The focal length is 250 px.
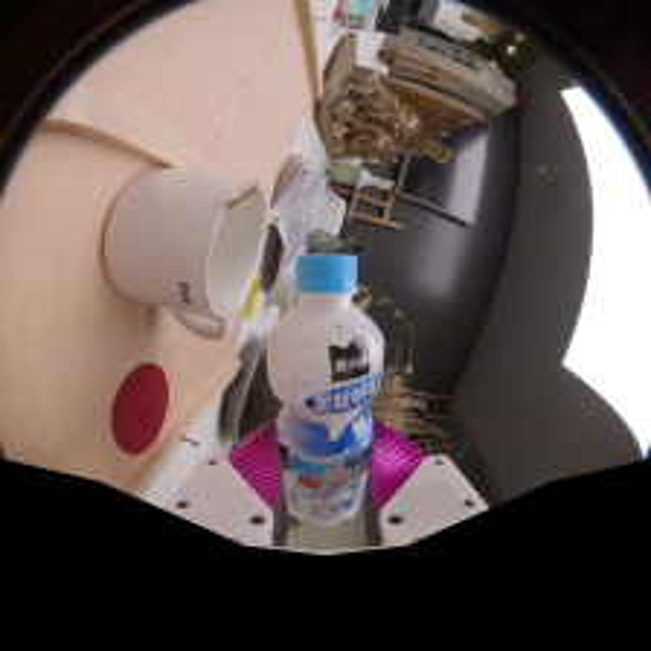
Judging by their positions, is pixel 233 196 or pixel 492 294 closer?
pixel 233 196

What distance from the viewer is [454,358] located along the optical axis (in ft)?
8.973

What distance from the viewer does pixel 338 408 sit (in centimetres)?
9.6

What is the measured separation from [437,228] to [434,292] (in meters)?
0.680

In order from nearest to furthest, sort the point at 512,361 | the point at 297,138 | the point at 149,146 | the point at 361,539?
the point at 149,146
the point at 297,138
the point at 512,361
the point at 361,539

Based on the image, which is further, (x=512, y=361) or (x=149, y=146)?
(x=512, y=361)

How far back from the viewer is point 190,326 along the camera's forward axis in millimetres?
176

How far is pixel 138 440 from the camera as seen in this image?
16.2cm

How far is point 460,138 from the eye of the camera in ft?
6.135

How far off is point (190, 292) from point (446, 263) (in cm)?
272.9

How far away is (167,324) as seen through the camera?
19.8cm

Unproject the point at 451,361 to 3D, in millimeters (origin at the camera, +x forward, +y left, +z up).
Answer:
(2749, -1486, -449)

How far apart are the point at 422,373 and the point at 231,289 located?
296.2cm

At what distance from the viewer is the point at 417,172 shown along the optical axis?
2.069m

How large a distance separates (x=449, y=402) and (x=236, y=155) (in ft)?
10.874

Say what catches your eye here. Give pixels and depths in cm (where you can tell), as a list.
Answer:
- white mug [193, 245]: 9.5 cm
- plastic bottle [329, 373]: 9.2 cm
- round red coaster [138, 408]: 16.4 cm
- dried plant arrangement [373, 132]: 51.1 cm
- dark ceiling [510, 263]: 224.7 cm
- pale wooden table [161, 132]

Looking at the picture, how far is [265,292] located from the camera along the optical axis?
1.568 feet

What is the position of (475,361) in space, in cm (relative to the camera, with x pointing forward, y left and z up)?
(255.5, -171.0, -43.6)
